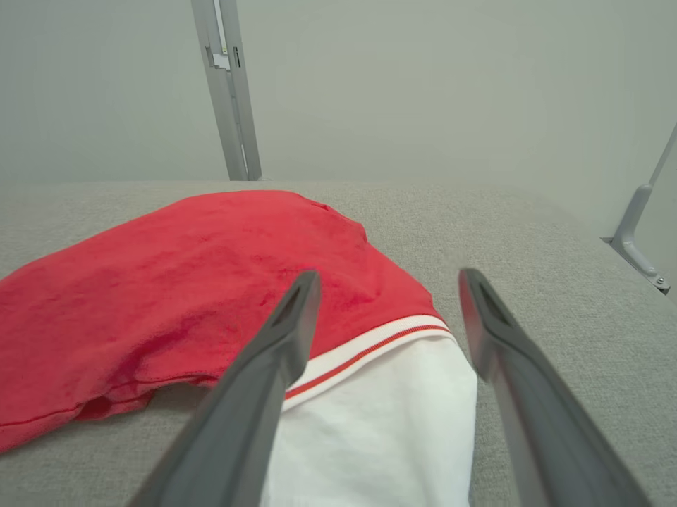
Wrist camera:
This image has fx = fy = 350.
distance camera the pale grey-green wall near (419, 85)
Along the camera's viewing axis, the pale grey-green wall near (419, 85) is 0.70 m out.

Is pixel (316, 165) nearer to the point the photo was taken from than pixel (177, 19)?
No

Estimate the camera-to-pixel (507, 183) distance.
The distance between the lens and pixel (507, 183) is 0.80 m.

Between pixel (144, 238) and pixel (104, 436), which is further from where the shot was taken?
Looking at pixel (104, 436) and pixel (144, 238), the one further back is pixel (144, 238).

